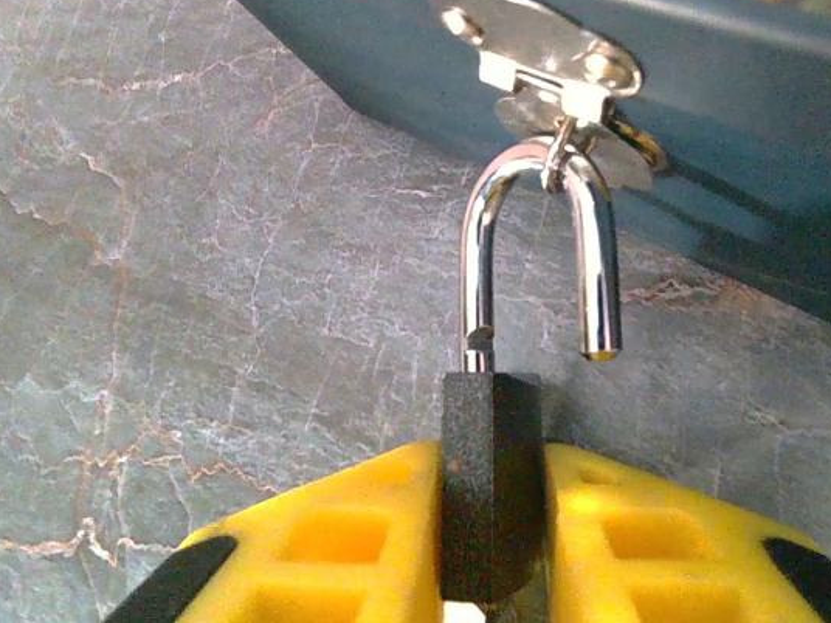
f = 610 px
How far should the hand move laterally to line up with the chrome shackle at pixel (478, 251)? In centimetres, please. For the chrome shackle at pixel (478, 251): 0.3 cm left.
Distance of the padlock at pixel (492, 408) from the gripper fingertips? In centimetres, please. The fingertips are 1.8 cm from the padlock at pixel (492, 408).
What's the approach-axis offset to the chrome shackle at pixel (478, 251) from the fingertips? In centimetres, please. About 0.9 cm.
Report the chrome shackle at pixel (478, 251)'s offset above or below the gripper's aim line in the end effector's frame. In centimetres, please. Nudge it 3.4 cm up.
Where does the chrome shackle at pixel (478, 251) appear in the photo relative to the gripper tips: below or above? In the photo, the chrome shackle at pixel (478, 251) is above the gripper tips.
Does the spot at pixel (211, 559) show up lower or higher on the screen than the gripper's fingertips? In the photo, the spot at pixel (211, 559) appears lower than the gripper's fingertips.
